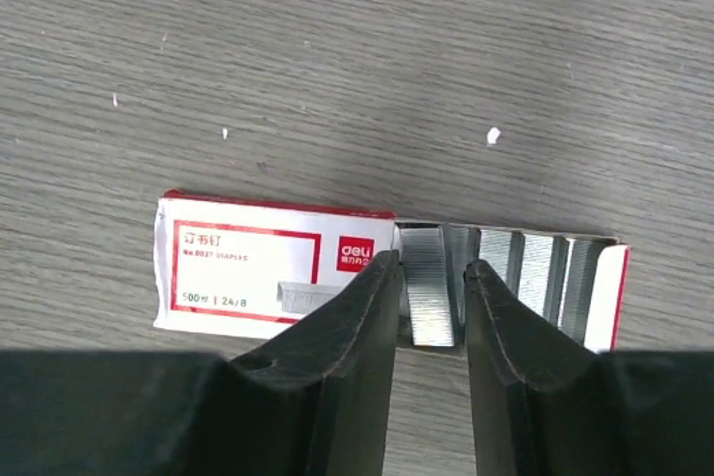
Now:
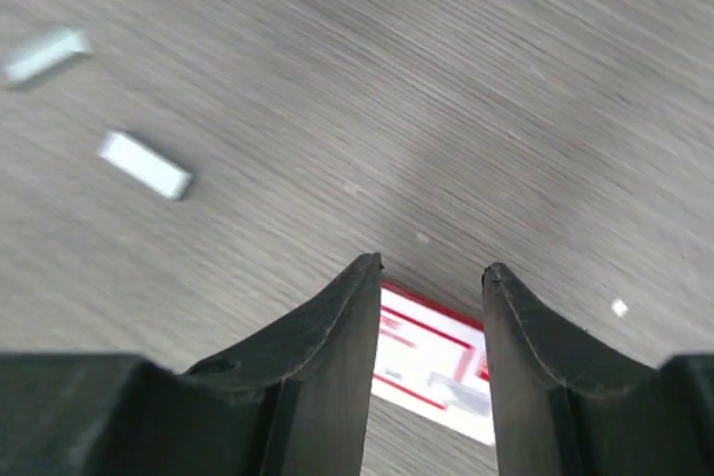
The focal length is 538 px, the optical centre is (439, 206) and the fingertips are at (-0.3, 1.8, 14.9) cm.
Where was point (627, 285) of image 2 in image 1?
[494, 103]
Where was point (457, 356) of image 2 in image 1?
[311, 253]
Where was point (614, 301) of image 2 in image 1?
[489, 131]
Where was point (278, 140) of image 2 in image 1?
out of view
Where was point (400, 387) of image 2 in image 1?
[237, 314]
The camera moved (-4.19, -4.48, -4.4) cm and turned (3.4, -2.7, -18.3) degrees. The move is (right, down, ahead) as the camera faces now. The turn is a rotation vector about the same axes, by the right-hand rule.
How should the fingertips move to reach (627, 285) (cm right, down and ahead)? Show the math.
Same point in image 1: (494, 103)
Lens distortion: small
Without the rotation = (494, 103) rotated by (-3.4, 2.7, 18.3) degrees = (543, 161)
Disparity in y = 161 - 285 = -124 px
Pixels from centre = 161 - 206 = -45 px
Depth = (focal length * move down - pixels from centre * move ahead) / disparity = (538 * (-4.48) - (-45) * (-4.4)) / (-124) = (-2410.24 - 198) / (-124) = -2608.24 / (-124) = 21.0 cm
Right of the camera = (x - centre x) * depth / focal length = (627 - 439) * 21.0 / 538 = 7.3 cm
Down from the camera = (y - centre y) * depth / focal length = (285 - 206) * 21.0 / 538 = 3.1 cm
From the fingertips = (right, down, depth) - fingertips = (7.3, 3.1, 21.0) - (-0.3, 1.8, 14.9) = (7.6, 1.3, 6.1) cm
If I closed now, would that point be between the fingertips? no
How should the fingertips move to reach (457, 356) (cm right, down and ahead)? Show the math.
Same point in image 1: (311, 253)
Lens distortion: small
Without the rotation = (311, 253) rotated by (-3.4, 2.7, 18.3) degrees = (323, 246)
Disparity in x = 323 - 457 = -134 px
Pixels from centre = 323 - 439 = -116 px
Depth = (focal length * move right - pixels from centre * move ahead) / disparity = (538 * (-4.19) - (-116) * (-4.4)) / (-134) = (-2254.22 - 510.4) / (-134) = -2764.62 / (-134) = 20.6 cm
Right of the camera = (x - centre x) * depth / focal length = (457 - 439) * 20.6 / 538 = 0.7 cm
Down from the camera = (y - centre y) * depth / focal length = (356 - 206) * 20.6 / 538 = 5.7 cm
From the fingertips = (right, down, depth) - fingertips = (0.7, 5.7, 20.6) - (-0.3, 1.8, 14.9) = (1.0, 3.9, 5.7) cm
If I closed now, would that point be between the fingertips? no
